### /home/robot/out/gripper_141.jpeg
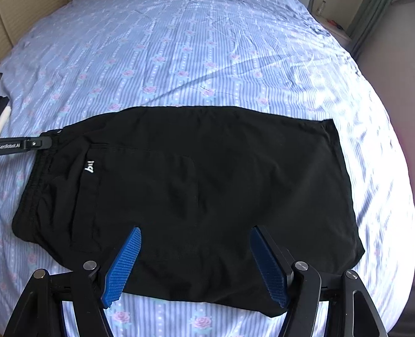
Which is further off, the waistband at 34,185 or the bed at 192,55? The bed is further away.
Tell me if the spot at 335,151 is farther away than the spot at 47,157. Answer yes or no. Yes
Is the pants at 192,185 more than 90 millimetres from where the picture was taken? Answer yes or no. Yes
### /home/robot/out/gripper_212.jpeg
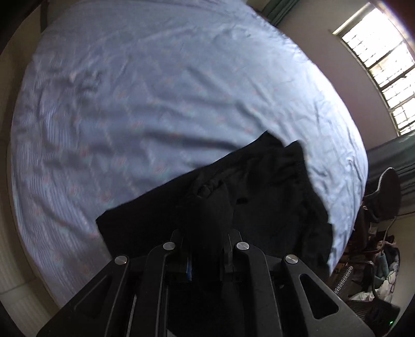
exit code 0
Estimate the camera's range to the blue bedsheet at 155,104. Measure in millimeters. About 269 millimetres.
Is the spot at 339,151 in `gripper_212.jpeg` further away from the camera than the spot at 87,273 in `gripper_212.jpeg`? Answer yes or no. Yes
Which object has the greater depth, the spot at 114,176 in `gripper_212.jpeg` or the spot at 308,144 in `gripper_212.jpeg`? It's the spot at 308,144 in `gripper_212.jpeg`.
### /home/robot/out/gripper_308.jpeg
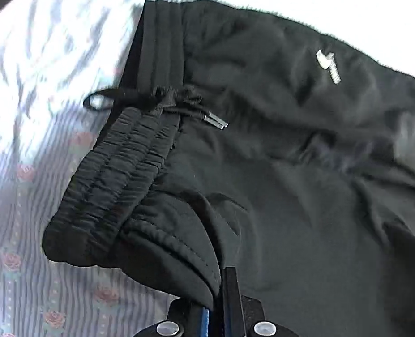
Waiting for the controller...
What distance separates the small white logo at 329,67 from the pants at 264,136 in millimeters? I'd say 153 millimetres.
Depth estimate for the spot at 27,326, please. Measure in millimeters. Around 175 millimetres.
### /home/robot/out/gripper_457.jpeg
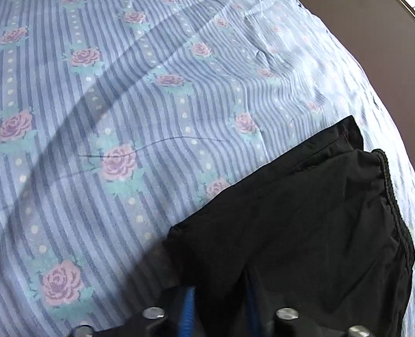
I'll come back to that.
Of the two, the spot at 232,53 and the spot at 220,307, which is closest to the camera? It looks like the spot at 220,307 is nearer.
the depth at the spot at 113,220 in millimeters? The camera is 104 millimetres from the spot at 113,220.
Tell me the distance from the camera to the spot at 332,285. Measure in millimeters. Roughly 140 millimetres.
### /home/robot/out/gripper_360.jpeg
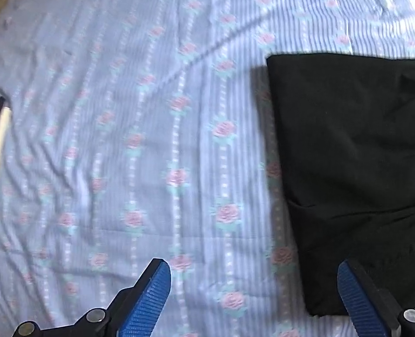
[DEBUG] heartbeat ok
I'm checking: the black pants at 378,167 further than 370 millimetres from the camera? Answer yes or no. No
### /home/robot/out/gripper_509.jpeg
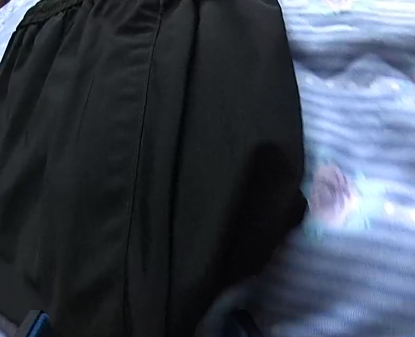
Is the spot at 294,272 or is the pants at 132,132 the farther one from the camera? Looks like the pants at 132,132.
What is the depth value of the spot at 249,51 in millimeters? 116 millimetres, roughly.
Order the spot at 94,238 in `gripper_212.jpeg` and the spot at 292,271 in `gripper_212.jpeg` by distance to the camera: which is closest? The spot at 292,271 in `gripper_212.jpeg` is the nearer one.
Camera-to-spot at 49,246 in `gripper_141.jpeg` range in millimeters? Somewhere near 165 millimetres.
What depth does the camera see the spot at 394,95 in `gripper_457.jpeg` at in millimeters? Its depth is about 1014 millimetres.
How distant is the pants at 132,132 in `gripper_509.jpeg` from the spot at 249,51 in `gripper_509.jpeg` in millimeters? I get 54 millimetres.
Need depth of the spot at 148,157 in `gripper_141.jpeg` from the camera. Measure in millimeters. I'd say 237 millimetres.
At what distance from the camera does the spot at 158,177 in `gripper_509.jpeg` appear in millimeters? 100 millimetres or so.
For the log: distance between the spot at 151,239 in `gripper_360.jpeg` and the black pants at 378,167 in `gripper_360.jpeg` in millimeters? About 242 millimetres apart.
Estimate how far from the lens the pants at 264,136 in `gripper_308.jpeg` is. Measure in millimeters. 247 millimetres from the camera.
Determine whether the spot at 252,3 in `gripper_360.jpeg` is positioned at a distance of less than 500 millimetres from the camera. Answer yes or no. Yes
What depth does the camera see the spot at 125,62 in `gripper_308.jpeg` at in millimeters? Roughly 274 millimetres.
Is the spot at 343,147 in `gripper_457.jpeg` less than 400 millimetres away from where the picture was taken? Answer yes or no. Yes
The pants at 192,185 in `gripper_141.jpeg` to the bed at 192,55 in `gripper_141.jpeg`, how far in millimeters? Estimated: 280 millimetres.
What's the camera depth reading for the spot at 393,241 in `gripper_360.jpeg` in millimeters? 195 millimetres.
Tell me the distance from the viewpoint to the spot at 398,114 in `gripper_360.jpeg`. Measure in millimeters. The camera is 229 millimetres from the spot at 398,114 in `gripper_360.jpeg`.
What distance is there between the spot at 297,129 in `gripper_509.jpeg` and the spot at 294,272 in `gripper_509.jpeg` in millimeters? I get 44 millimetres.
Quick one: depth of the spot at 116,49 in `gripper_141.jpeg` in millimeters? I'd estimate 334 millimetres.
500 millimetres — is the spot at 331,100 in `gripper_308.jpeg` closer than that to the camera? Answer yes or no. Yes
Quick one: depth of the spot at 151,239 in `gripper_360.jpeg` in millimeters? The spot at 151,239 in `gripper_360.jpeg` sits about 271 millimetres away.
